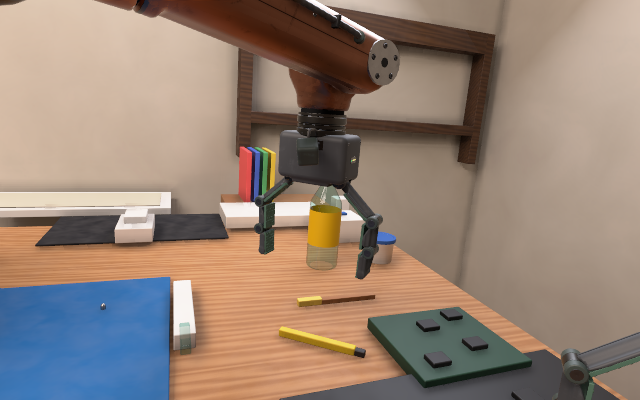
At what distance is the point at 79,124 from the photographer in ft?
4.118

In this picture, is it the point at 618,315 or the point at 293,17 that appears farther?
the point at 618,315

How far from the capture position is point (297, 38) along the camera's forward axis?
1.168 feet

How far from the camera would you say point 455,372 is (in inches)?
20.49

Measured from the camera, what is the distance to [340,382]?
0.518 m

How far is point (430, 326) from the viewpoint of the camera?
615 mm

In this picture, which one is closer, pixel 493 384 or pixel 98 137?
pixel 493 384

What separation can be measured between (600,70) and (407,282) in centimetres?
104.9

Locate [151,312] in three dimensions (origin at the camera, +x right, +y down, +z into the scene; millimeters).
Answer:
(-269, 180, 636)

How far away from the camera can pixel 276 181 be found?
4.981 feet

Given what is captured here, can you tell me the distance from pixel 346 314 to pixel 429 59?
1268 millimetres

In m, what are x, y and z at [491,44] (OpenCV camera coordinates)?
(0.697, -0.632, 1.618)

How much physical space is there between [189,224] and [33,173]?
575mm

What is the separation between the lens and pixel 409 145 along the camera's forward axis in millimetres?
1679

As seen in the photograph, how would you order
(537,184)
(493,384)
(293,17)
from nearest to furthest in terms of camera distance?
(293,17)
(493,384)
(537,184)

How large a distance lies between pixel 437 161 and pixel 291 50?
58.49 inches

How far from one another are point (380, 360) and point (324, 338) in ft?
0.284

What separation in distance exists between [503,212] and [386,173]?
1.723 feet

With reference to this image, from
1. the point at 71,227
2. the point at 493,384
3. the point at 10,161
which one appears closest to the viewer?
the point at 493,384

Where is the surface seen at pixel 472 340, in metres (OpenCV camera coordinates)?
(0.224, 0.206, 0.584)

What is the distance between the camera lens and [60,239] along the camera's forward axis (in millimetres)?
917

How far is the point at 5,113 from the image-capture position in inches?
46.63

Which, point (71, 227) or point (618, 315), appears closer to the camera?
point (71, 227)
